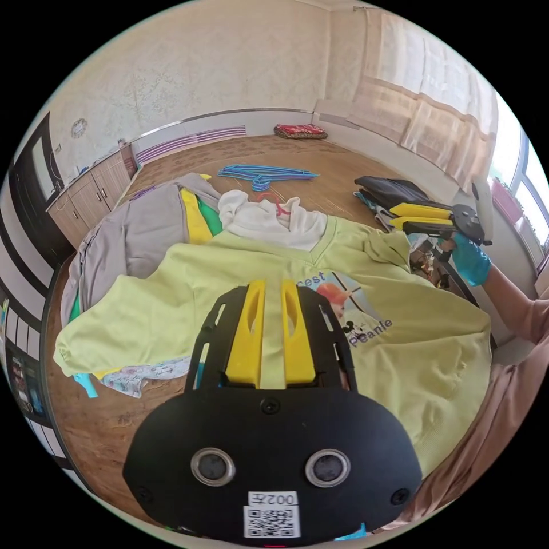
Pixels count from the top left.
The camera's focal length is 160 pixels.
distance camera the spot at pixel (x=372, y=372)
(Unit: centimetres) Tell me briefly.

21.6 cm.

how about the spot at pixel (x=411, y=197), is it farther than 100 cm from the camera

no

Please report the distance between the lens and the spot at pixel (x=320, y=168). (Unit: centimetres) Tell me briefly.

Depth: 79.9 cm.

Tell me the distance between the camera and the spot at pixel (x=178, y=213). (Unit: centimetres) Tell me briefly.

About 37.9 cm.

